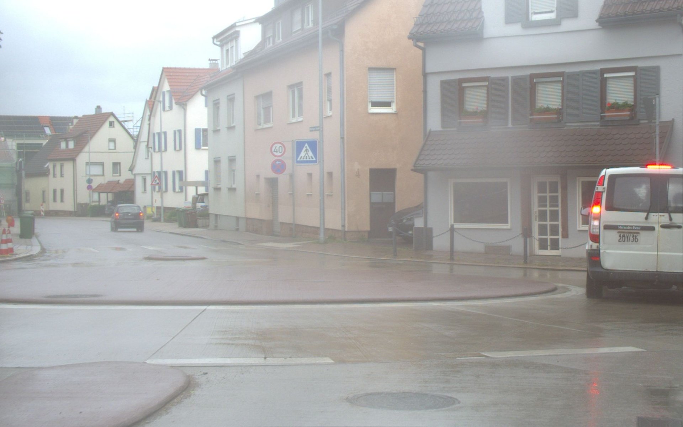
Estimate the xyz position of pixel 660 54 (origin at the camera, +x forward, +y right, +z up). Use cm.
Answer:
(2784, 733, 351)

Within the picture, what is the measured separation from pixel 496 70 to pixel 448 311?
1693 centimetres

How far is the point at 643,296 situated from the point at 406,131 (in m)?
23.3

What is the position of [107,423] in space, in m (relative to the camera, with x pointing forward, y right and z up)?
(7.51, -1.43, -1.31)

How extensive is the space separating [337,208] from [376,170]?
3.94 m

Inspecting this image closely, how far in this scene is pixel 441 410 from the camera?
865cm

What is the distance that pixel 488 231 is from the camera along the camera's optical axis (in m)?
30.8

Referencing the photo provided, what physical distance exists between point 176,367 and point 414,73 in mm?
29277

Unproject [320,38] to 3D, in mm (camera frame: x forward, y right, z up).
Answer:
(40991, -624, 5695)

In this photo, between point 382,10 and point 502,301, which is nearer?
point 502,301

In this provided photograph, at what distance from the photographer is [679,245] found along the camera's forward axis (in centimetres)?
1574

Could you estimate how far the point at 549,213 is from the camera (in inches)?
1403

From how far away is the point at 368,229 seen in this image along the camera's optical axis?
38.4m

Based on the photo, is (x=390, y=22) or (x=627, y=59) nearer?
(x=627, y=59)

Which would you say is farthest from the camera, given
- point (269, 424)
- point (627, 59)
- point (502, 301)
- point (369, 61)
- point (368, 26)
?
point (369, 61)

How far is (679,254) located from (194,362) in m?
7.73

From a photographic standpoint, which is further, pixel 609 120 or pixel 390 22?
pixel 390 22

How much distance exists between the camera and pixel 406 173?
127 ft

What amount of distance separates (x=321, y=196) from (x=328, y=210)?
0.90 metres

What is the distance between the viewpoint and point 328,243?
44.1m

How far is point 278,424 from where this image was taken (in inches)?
317

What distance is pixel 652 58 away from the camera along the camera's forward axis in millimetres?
28018

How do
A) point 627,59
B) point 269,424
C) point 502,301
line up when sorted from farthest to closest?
point 627,59 > point 502,301 > point 269,424
